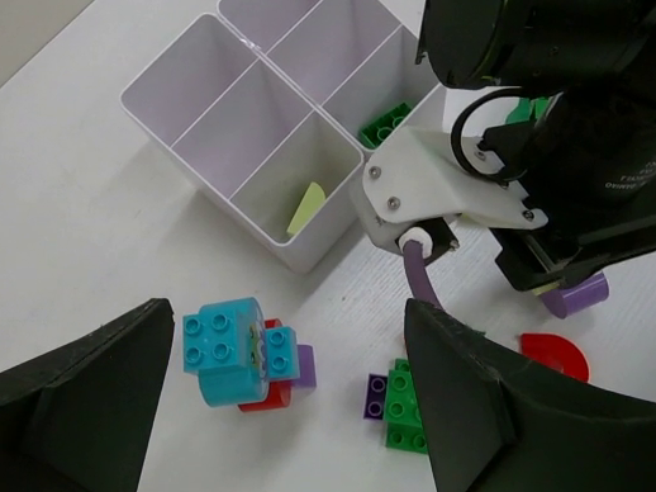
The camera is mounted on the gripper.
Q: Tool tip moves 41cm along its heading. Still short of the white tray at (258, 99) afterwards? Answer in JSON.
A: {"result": false}
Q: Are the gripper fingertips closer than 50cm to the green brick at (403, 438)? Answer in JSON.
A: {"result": true}
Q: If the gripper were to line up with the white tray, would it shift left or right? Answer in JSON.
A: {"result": "left"}
